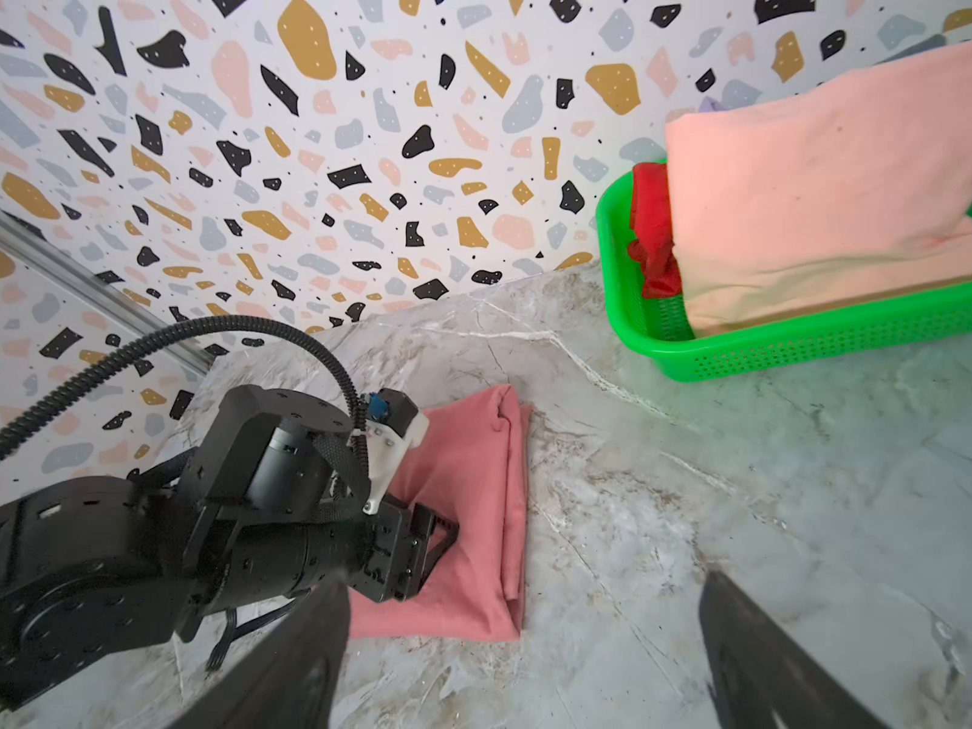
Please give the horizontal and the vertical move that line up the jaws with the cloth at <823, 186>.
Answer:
Right by 23.2 centimeters / up by 5.8 centimeters
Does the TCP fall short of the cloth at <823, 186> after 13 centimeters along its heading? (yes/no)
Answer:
Yes
